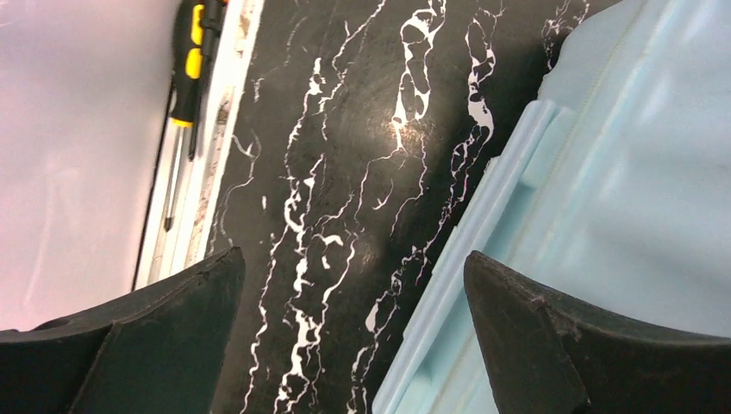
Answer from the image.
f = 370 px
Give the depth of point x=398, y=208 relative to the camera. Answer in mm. 299 millimeters
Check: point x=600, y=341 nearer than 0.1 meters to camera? yep
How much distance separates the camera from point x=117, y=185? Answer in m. 0.278 meters
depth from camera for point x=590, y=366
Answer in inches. 2.7 inches
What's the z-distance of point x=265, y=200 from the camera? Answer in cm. 29.3 centimeters
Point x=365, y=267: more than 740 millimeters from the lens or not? nope
